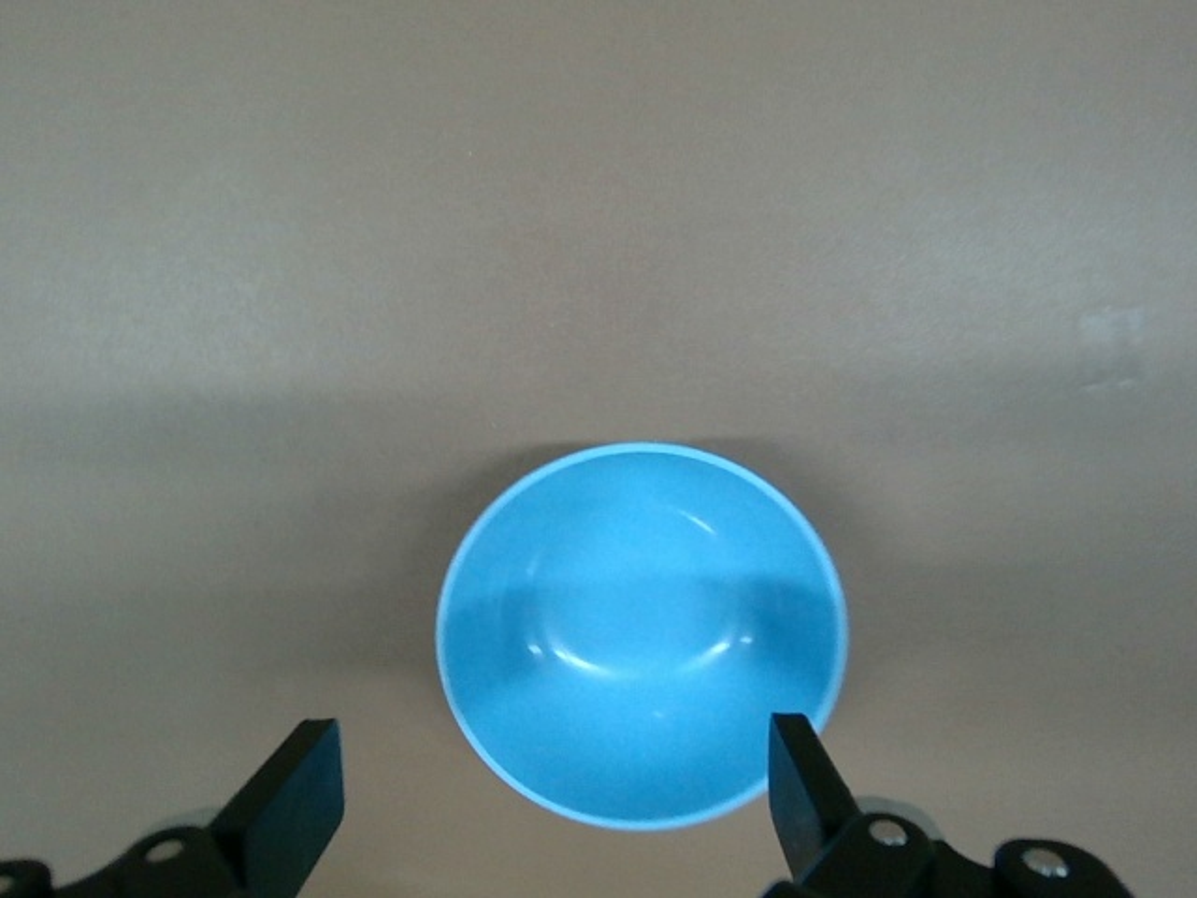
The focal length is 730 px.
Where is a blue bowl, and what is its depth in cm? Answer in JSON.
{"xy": [642, 603], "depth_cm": 28.3}
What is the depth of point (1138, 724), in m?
0.297
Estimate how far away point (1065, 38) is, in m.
0.261
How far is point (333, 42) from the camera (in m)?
0.262
